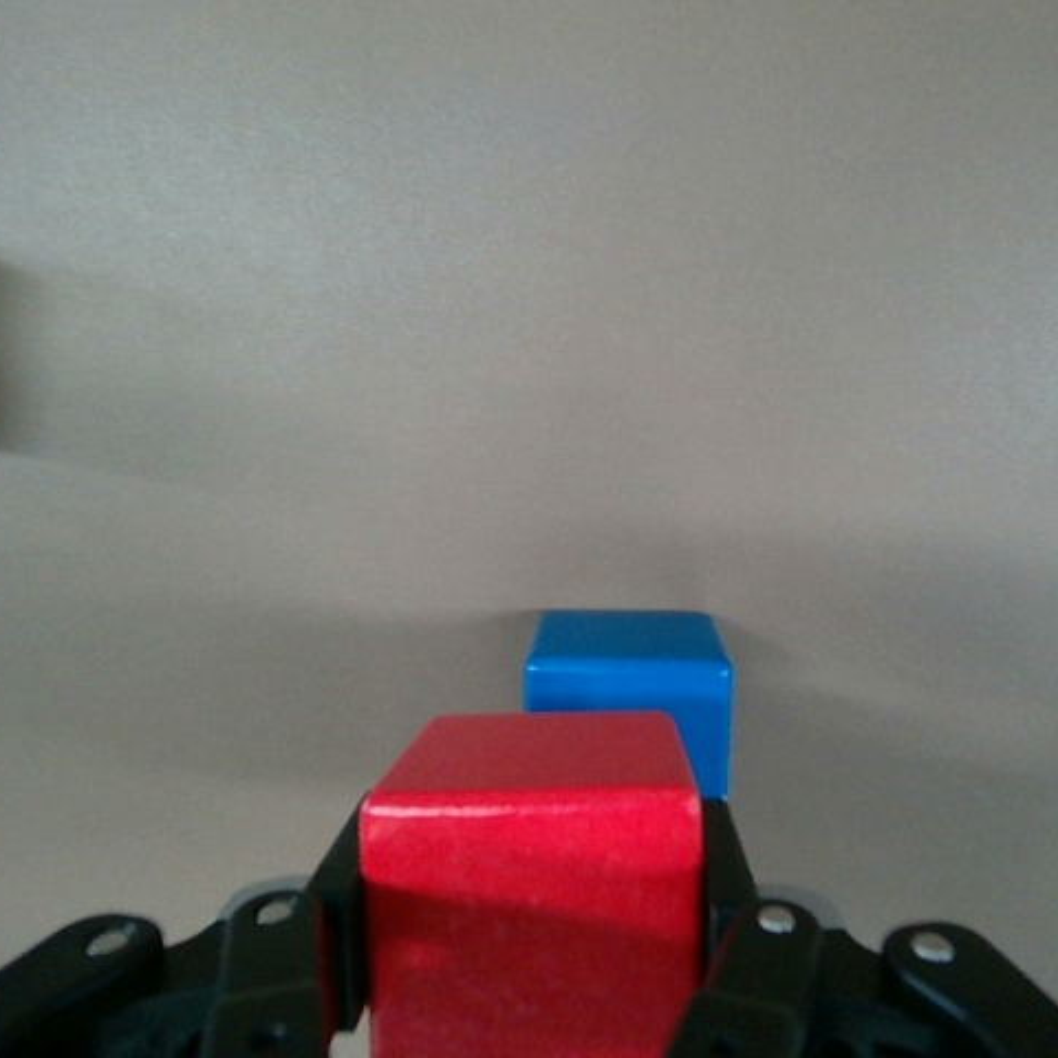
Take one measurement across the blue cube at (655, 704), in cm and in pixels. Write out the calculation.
True size ≈ 4.8 cm
Endpoints: (525, 704), (730, 704)
Apparent size = 730 - 525 = 205 px
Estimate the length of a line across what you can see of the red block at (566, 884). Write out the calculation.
True size ≈ 4.9 cm
Endpoints: (366, 884), (699, 884)
Apparent size = 699 - 366 = 333 px
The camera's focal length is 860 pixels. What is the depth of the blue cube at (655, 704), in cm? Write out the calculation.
Depth = focal length × true size / apparent size = 860 × 4.8 / 205 = 20.1 cm
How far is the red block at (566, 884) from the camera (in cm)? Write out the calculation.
Depth = focal length × true size / apparent size = 860 × 4.9 / 333 = 12.7 cm
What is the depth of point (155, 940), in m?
0.110
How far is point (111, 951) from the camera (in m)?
0.106
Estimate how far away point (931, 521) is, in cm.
24.2
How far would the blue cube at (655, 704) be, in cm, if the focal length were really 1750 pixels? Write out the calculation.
Depth = focal length × true size / apparent size = 1750 × 4.8 / 205 = 41.0 cm
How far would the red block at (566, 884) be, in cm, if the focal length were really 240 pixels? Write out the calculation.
Depth = focal length × true size / apparent size = 240 × 4.9 / 333 = 3.5 cm
